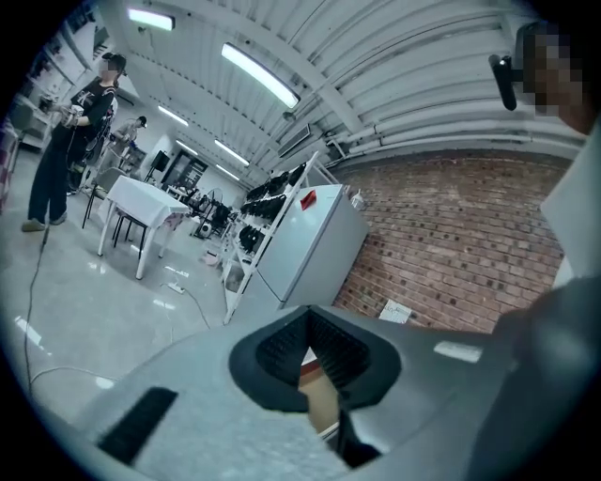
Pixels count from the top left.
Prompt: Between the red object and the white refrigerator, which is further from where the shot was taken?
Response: red object

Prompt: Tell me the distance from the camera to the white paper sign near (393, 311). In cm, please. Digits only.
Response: 78.5

